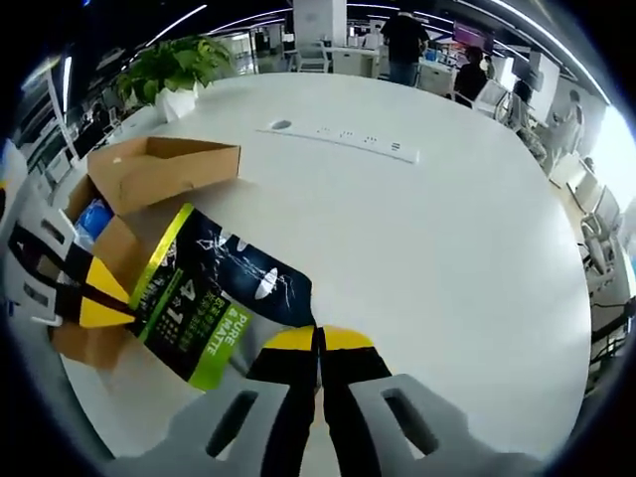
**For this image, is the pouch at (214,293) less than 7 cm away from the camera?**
no

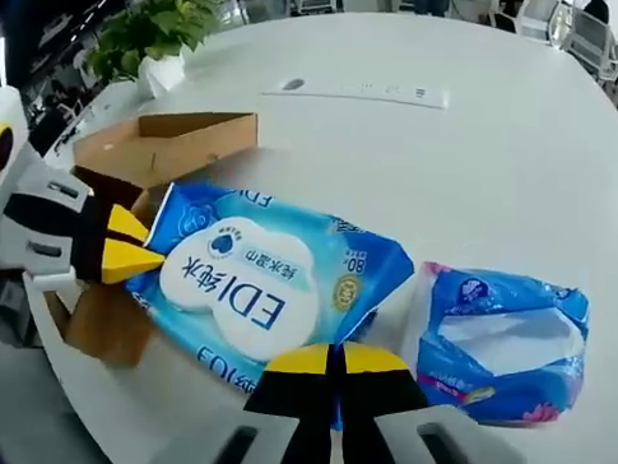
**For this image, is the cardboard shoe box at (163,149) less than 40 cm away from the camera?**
yes

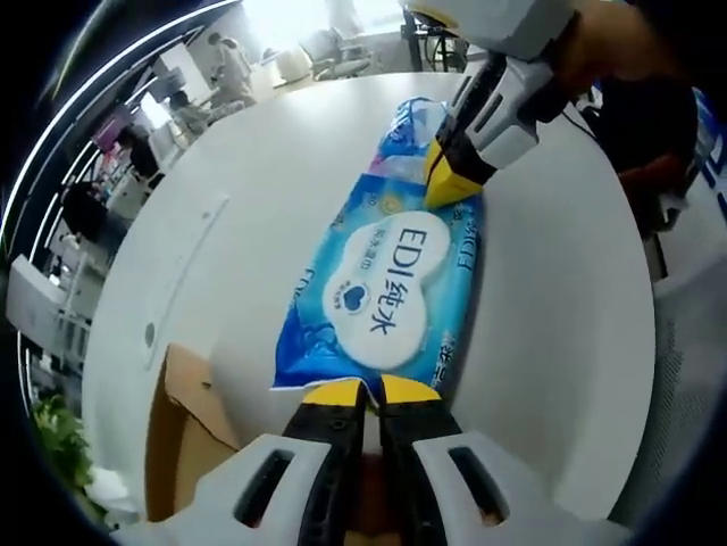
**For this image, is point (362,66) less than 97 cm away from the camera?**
no

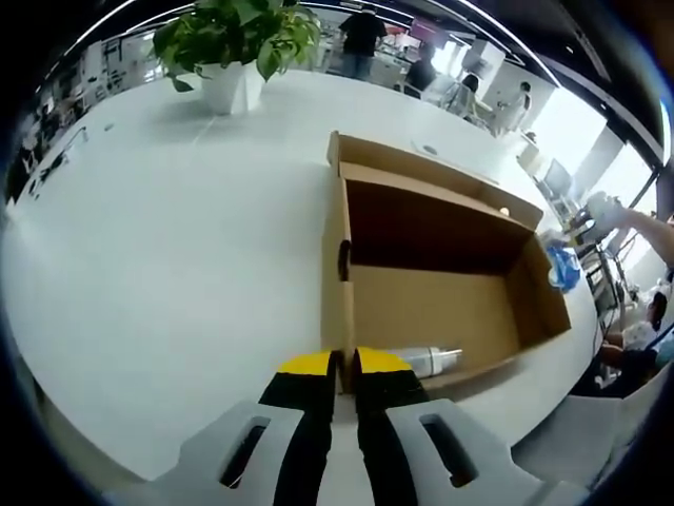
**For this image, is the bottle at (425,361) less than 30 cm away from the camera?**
yes

